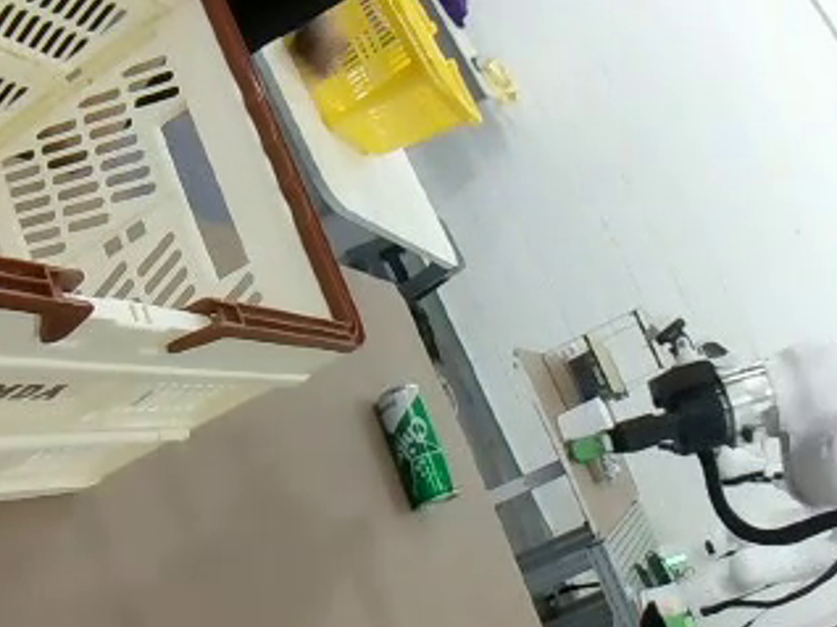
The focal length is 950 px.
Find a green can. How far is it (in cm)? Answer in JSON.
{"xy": [411, 436], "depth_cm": 102.7}
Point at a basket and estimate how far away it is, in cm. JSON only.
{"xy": [393, 93], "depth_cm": 157.4}
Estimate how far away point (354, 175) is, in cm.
152.3
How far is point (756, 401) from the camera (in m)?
0.90
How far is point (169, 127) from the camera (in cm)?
54.9
